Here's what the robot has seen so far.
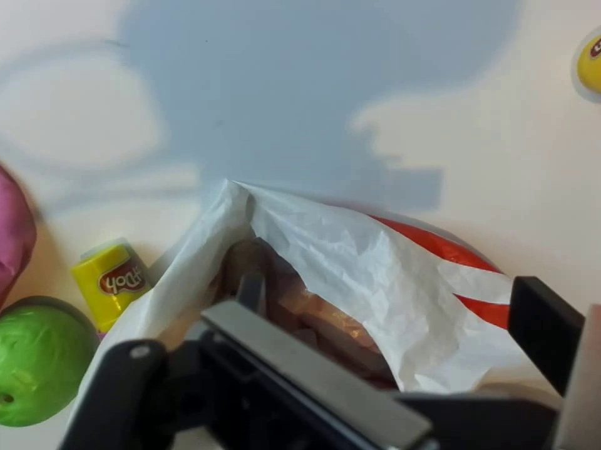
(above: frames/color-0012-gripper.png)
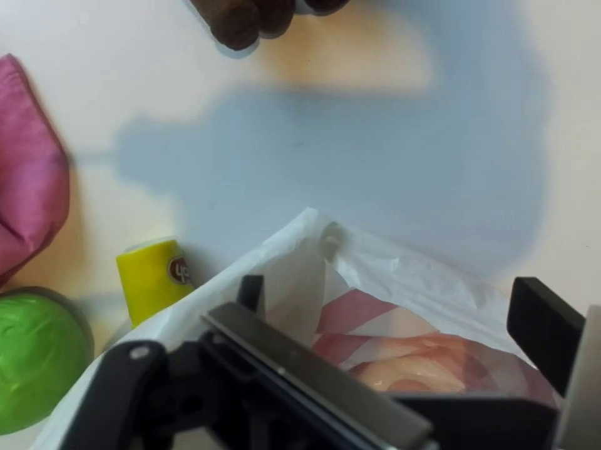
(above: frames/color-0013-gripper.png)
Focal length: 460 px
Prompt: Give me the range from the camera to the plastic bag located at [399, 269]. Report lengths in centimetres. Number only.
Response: 26.6

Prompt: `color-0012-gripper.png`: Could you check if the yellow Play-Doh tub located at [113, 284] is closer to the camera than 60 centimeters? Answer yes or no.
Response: Yes.

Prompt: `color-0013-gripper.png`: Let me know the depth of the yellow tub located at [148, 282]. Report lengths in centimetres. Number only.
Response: 26.5

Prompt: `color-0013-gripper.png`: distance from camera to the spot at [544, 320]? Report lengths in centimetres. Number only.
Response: 14.1

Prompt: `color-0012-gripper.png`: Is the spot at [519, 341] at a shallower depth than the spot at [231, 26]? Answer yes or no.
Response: Yes.

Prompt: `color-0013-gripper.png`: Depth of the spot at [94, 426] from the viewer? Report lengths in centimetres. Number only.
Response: 7.9

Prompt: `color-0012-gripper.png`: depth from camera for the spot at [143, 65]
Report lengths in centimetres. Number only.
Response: 29.9

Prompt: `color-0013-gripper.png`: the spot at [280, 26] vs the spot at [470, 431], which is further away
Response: spot at [280, 26]

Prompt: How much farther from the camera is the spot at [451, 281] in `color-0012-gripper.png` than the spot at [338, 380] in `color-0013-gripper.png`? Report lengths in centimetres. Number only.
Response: 20.0

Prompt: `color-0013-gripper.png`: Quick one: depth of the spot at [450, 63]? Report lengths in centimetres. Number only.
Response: 29.0

